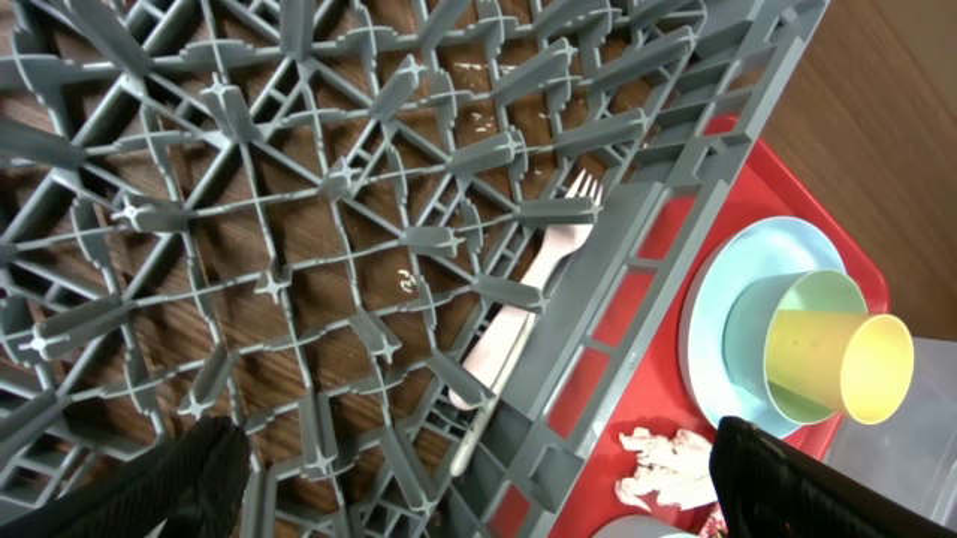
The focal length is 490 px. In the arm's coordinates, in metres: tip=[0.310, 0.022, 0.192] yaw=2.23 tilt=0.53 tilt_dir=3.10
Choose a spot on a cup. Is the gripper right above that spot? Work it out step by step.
Cup: at (839, 351)
Spot straight below the gripper: (354, 307)
Offset right in the image ≈ 0.299 m
Offset up in the image ≈ -0.029 m
Image right, in the arm's axes = (cos(yaw), sin(yaw)) = (cos(2.23), sin(2.23)) = (-0.612, 0.790)
Image up, in the arm's axes = (-sin(yaw), cos(yaw)) = (-0.790, -0.612)
Move = offset right × image right + offset up × image up = 0.299 × (-0.612, 0.790) + (-0.029) × (-0.790, -0.612) = (-0.160, 0.254) m
Goal = tip + move = (0.310, 0.022) + (-0.160, 0.254) = (0.150, 0.276) m
Length of the move = √((-0.160)² + 0.254²) = 0.300 m
Lined up (within 0.02 m)? 0.300 ≥ 0.02, so no
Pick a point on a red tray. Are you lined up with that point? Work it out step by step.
Red tray: at (769, 193)
Spot straight below the gripper: (354, 307)
Offset right in the image ≈ 0.333 m
Offset up in the image ≈ 0.082 m
Image right, in the arm's axes = (cos(yaw), sin(yaw)) = (cos(2.23), sin(2.23)) = (-0.612, 0.790)
Image up, in the arm's axes = (-sin(yaw), cos(yaw)) = (-0.790, -0.612)
Move = offset right × image right + offset up × image up = 0.333 × (-0.612, 0.790) + 0.082 × (-0.790, -0.612) = (-0.269, 0.213) m
Goal = tip + move = (0.310, 0.022) + (-0.269, 0.213) = (0.041, 0.235) m
Length of the move = √((-0.269)² + 0.213²) = 0.343 m
Lined up (within 0.02 m)? 0.343 ≥ 0.02, so no
